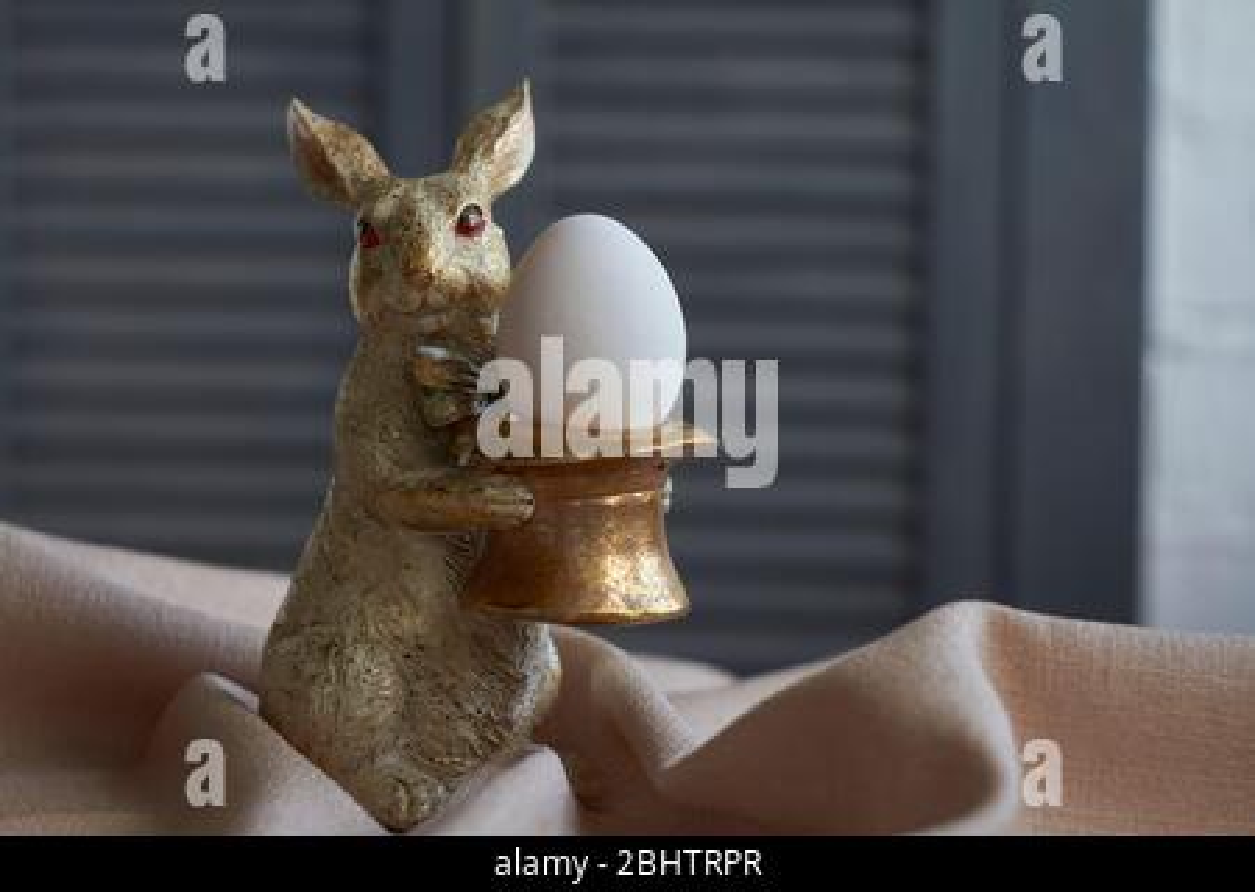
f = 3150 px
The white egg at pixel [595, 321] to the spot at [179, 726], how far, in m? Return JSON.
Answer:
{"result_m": 0.162}
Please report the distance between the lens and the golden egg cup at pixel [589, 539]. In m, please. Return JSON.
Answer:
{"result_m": 0.756}
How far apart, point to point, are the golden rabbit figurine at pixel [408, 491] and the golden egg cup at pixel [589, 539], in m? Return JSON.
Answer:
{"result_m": 0.048}
